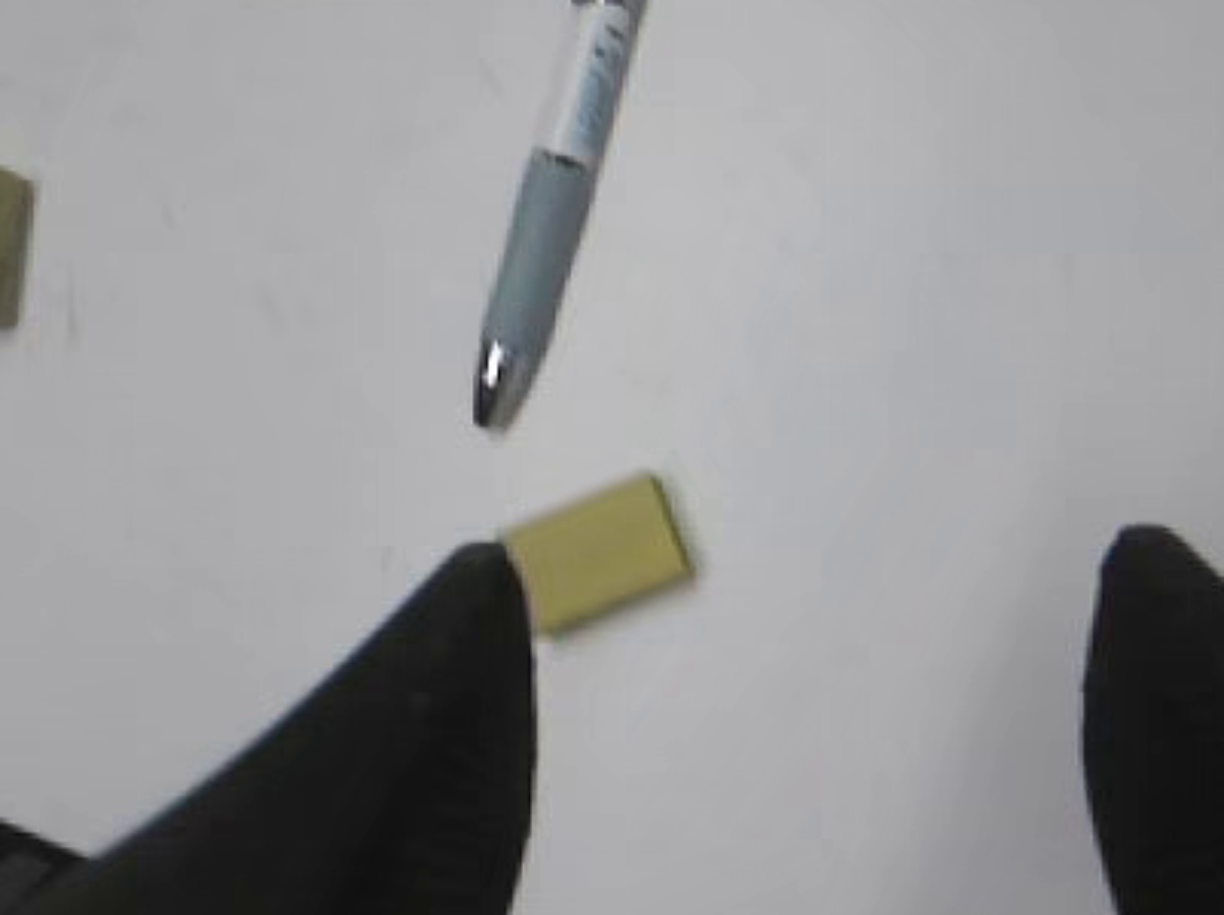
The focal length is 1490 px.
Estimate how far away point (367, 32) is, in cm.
29.4
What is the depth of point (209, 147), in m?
0.29
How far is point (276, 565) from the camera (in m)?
0.28
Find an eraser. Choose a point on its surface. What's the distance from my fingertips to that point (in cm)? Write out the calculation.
Where the fingertips would meet: pixel (812, 658), depth ~ 12.1 cm
Eraser: pixel (587, 559), depth ~ 26.5 cm
Ahead = object depth - fingertip depth = 26.5 - 12.1 = 14.4 cm
Right of the fingertips ~ -4.1 cm
Down from the fingertips ~ 1.3 cm
Total distance = sqrt(ahead**2 + right**2 + down**2) = sqrt(14.4**2 + (-4.1)**2 + 1.3**2) = 15.0 cm
